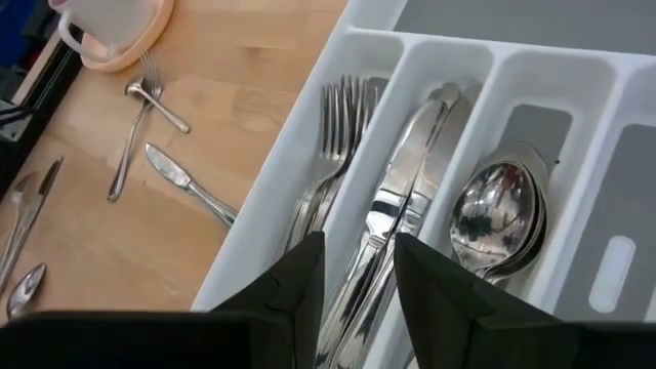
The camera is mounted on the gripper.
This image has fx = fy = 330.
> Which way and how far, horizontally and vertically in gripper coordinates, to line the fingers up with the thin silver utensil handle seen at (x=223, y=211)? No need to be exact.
4 in left, 3 in down
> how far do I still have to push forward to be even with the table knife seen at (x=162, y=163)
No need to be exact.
10 in
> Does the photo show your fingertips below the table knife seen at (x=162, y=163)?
yes
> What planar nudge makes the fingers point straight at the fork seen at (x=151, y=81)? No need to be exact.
10 in left, 1 in up
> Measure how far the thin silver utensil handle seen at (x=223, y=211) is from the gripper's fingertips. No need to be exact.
9 in
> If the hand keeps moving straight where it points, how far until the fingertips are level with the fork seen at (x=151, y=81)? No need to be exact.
14 in
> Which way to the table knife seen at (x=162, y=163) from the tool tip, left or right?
left
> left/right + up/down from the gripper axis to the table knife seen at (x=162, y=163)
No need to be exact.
8 in left, 2 in down
